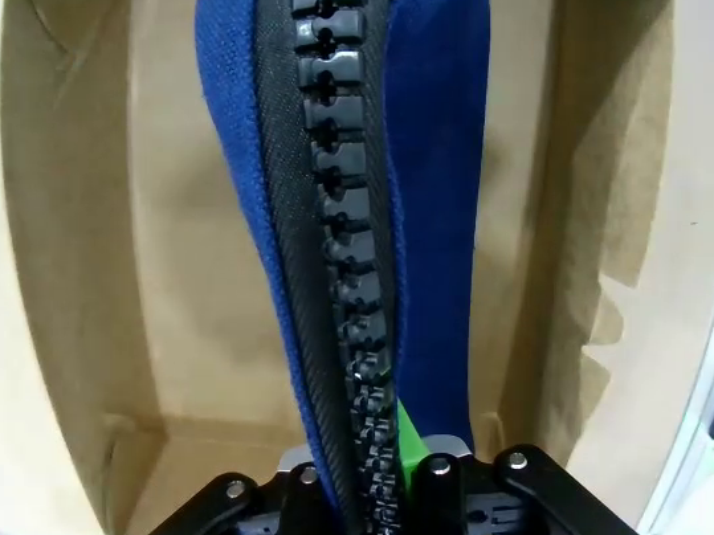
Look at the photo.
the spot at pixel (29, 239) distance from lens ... 13.0 centimetres.
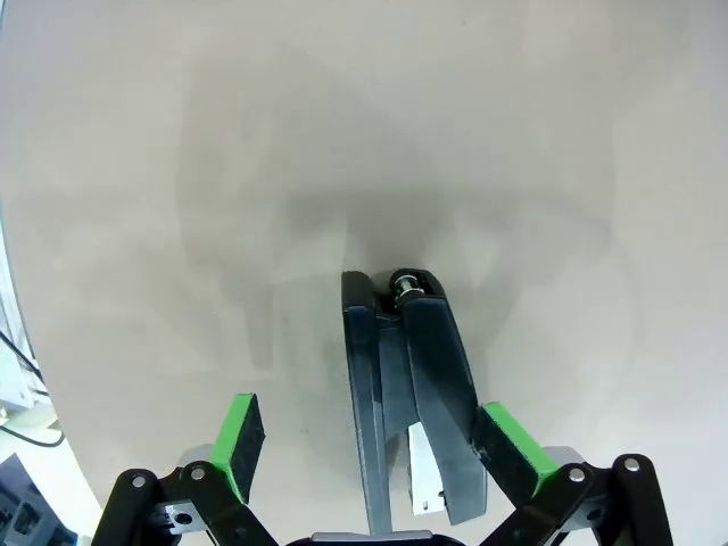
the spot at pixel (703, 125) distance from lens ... 12.0 centimetres.
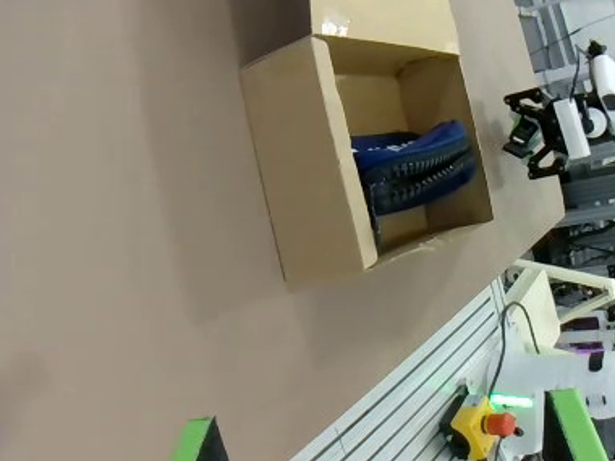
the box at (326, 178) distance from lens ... 44.6 centimetres.
